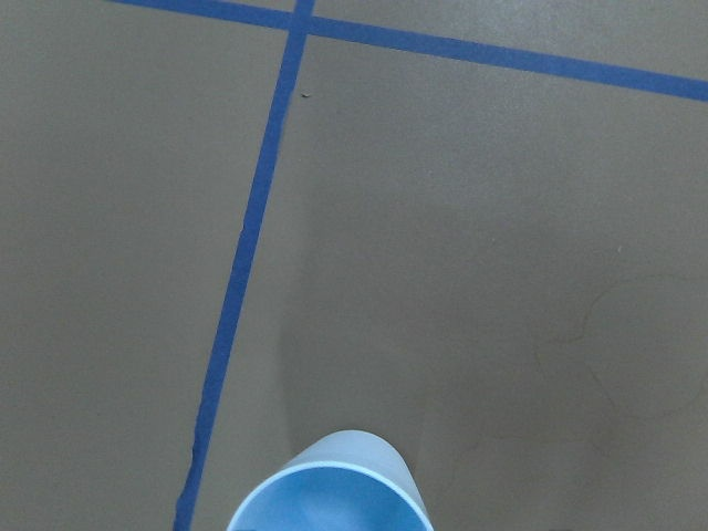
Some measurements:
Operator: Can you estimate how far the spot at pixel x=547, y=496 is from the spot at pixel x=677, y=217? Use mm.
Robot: around 149 millimetres
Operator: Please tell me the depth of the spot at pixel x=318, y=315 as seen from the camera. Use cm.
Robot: around 26.1 centimetres
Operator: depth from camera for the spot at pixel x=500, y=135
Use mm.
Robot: around 257 millimetres
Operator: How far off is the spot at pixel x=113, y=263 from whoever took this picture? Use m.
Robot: around 0.272 metres
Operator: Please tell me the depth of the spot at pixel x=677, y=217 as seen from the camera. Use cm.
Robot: around 24.6 centimetres
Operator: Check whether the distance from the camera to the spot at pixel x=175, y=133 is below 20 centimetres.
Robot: no
